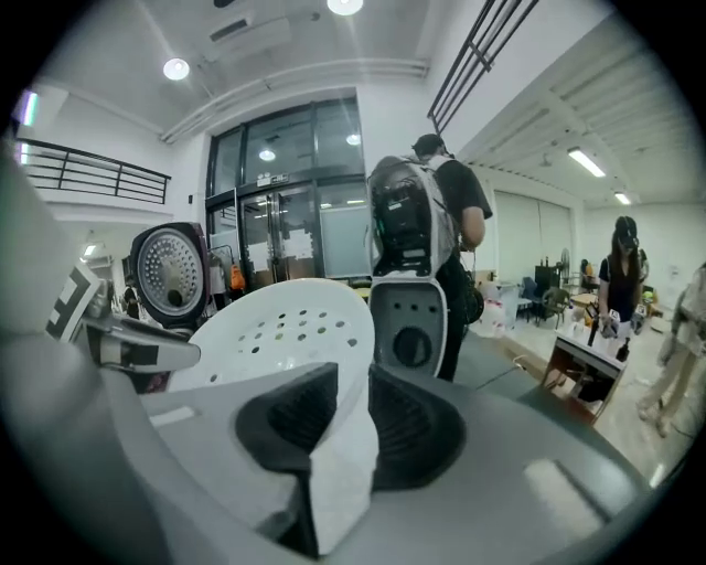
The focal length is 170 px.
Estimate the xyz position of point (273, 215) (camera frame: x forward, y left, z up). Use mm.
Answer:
(2785, 1541, 1251)

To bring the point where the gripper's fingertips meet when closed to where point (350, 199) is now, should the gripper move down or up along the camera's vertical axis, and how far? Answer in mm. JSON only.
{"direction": "up", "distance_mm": 1534}

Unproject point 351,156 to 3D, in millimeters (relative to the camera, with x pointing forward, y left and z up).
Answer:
(2629, 86, 2334)

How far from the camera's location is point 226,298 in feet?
10.61

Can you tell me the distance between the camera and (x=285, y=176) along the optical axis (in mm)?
2595

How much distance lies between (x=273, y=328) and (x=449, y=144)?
282.8 cm

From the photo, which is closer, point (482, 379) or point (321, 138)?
point (482, 379)

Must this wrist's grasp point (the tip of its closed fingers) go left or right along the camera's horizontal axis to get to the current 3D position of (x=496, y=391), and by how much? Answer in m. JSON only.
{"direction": "right", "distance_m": 1.111}

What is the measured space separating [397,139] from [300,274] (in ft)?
9.60

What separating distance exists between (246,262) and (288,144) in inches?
98.93

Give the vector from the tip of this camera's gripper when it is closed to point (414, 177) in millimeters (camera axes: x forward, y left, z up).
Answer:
(389, -205, 414)

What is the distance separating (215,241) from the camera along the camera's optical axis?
291.5cm

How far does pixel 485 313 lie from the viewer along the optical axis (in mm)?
1824

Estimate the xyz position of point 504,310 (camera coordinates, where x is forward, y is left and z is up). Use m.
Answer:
(1.849, -2.069, -0.385)

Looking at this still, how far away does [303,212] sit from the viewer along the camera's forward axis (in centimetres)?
279.2

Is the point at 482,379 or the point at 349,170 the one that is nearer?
the point at 482,379

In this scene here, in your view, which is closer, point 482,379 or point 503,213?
point 482,379

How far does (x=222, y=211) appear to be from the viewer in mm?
2834

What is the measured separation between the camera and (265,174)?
8.446ft

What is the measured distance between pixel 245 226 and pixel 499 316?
14.696ft

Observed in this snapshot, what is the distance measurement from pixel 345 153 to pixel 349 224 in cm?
137.4

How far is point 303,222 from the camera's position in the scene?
282.2 centimetres

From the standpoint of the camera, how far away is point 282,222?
282.5 cm

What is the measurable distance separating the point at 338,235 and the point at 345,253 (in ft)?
1.12

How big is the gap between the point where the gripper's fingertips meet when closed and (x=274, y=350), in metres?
0.10
